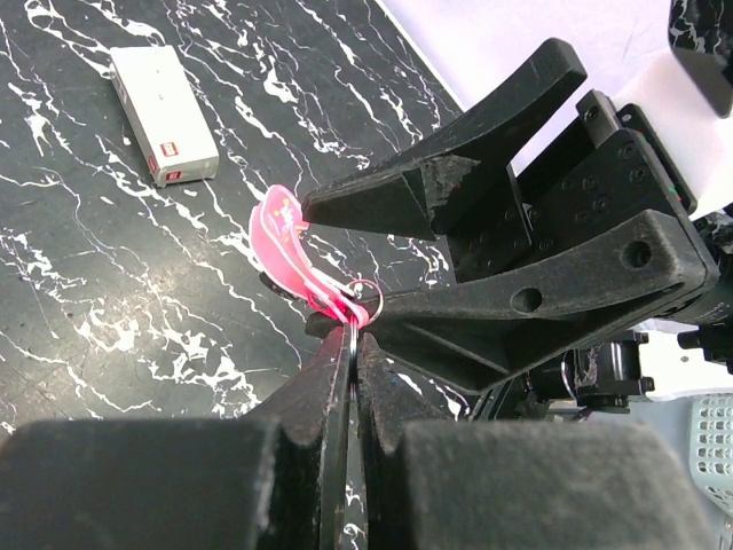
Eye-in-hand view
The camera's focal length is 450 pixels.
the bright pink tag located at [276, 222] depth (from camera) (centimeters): 16.9
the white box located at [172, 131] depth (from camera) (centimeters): 37.7
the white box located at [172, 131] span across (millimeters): 58
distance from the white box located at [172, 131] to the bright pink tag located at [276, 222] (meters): 0.264
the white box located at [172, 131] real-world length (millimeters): 119
